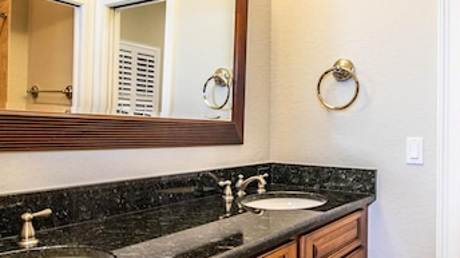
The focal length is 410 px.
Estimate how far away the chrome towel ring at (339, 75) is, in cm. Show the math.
Edges: (339, 58), (339, 111)
Actual span ~ 25.5 cm
Span in pixels = 111 - 58 = 53 px
Distance = focal length * actual span / span in pixels = 410 * 25.5 / 53 = 197.3 cm
